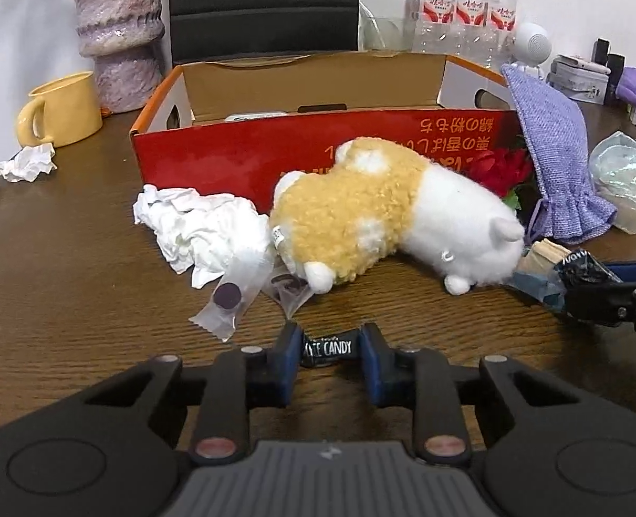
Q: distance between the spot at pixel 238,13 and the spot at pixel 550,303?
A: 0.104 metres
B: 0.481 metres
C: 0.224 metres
B
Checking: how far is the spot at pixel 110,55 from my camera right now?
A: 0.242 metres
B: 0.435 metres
B
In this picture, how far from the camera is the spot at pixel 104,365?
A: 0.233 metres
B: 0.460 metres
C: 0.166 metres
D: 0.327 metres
C
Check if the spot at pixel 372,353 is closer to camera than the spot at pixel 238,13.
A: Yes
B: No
A
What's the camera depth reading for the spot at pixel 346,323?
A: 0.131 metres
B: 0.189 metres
B
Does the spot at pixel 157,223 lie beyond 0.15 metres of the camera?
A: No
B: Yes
B
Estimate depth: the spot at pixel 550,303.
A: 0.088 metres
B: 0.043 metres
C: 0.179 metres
C
